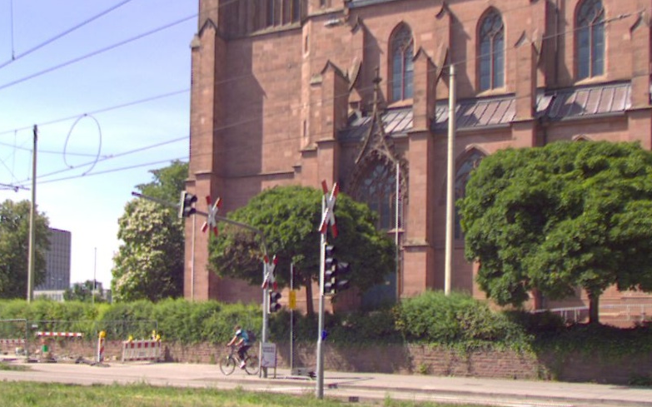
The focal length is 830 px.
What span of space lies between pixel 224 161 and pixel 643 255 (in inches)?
1303

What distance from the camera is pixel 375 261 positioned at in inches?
1323

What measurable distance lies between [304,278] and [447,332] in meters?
7.16

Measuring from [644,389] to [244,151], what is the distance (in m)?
32.8

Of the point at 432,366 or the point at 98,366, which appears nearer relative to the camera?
the point at 432,366

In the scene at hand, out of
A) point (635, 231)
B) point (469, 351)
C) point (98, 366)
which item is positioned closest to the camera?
point (635, 231)

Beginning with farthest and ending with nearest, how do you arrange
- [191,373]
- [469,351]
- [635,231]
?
[191,373] → [469,351] → [635,231]

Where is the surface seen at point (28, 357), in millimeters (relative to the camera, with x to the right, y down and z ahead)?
(-16818, 8352, 44770)

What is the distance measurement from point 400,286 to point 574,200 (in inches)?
703

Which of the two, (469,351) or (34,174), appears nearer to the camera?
(469,351)

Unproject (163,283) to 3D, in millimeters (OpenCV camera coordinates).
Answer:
(-14322, 6739, 71735)

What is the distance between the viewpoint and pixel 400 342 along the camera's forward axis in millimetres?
32361

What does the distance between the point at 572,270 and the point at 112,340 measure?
23963 millimetres

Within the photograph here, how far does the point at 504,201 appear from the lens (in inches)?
1124

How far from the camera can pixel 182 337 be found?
3838 centimetres

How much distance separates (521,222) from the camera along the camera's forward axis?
28075mm

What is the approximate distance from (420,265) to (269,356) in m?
14.5

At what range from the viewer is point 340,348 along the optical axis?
33727 mm

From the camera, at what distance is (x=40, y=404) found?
17.8 m

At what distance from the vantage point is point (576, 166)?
29.2 m

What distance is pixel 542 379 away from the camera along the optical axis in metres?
29.2

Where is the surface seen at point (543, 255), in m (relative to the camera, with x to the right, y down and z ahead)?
(6.69, 1.62, 27.02)

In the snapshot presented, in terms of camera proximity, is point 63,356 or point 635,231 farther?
point 63,356
